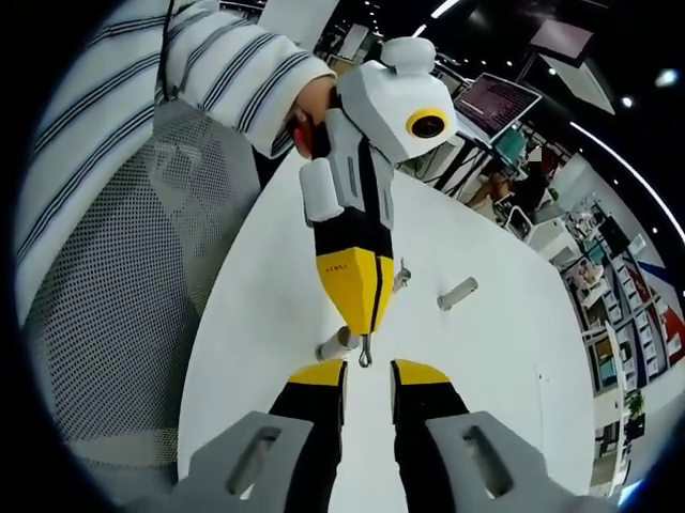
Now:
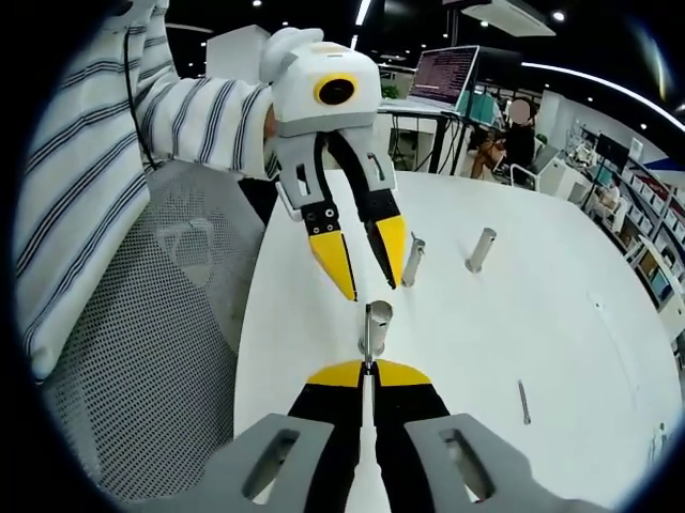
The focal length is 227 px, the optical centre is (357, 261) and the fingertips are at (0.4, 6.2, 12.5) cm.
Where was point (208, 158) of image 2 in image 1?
[211, 107]
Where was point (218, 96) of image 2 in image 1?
[251, 44]
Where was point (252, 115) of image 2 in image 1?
[283, 81]
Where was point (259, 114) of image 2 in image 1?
[292, 84]
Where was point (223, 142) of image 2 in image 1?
[235, 95]
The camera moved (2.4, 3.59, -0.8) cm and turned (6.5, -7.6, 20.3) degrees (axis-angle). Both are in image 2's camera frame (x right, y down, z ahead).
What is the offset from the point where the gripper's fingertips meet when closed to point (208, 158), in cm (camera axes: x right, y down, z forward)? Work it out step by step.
Same point in image 1: (211, 107)
Lens distortion: too large to triangulate
Depth by eye ≈ 18.1 cm
Right of the camera ≈ -15.5 cm
Down from the camera ≈ -10.7 cm
From the fingertips = (right, down, depth) − fingertips = (-15.5, -10.7, 18.1) − (0.4, 6.2, 12.5) = (-15.9, -16.9, 5.6) cm
Between the fingers? no
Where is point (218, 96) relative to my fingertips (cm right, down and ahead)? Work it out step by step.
Same point in image 1: (251, 44)
Lens distortion: too large to triangulate
Depth by eye ≈ 14.8 cm
Right of the camera ≈ -13.7 cm
Down from the camera ≈ -16.4 cm
From the fingertips = (right, down, depth) − fingertips = (-13.7, -16.4, 14.8) − (0.4, 6.2, 12.5) = (-14.1, -22.6, 2.3) cm
Between the fingers? no
